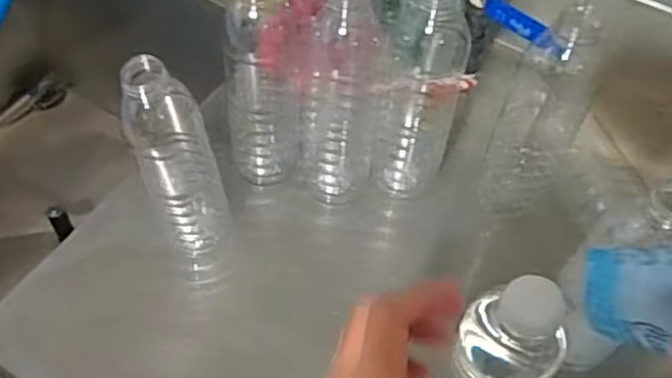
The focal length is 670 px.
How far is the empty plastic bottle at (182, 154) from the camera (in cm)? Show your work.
Opposite edges: (134, 55), (218, 279)
True span: about 19.2 cm
Apparent span = sqrt((218 - 134)^2 + (279 - 55)^2) = 239 px
Depth = focal length * true span / apparent span = 670 * 19.2 / 239 = 53.8 cm
